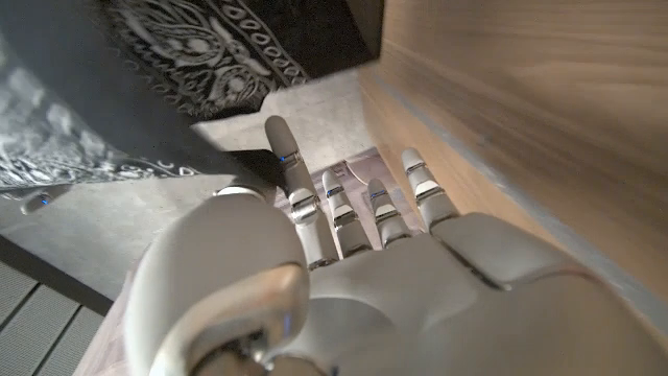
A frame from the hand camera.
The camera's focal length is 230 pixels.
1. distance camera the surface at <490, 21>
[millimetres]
203 mm.
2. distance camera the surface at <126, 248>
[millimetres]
1107 mm.
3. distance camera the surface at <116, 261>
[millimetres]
1146 mm.
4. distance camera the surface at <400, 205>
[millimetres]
651 mm.
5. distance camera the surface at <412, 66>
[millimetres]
375 mm.
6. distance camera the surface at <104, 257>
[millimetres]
1121 mm.
